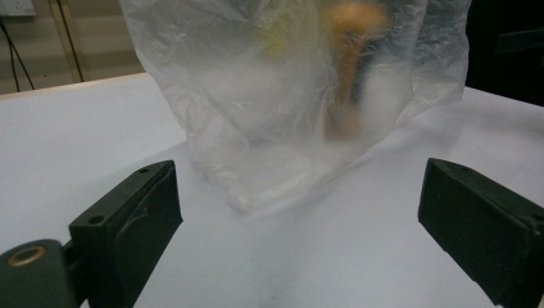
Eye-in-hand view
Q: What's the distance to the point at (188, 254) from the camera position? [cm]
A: 18.4 cm
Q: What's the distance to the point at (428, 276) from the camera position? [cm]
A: 18.1 cm
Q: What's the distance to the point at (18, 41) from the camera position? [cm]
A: 116.0 cm
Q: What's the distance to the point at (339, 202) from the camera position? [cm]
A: 23.4 cm
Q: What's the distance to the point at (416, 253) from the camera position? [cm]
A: 19.5 cm
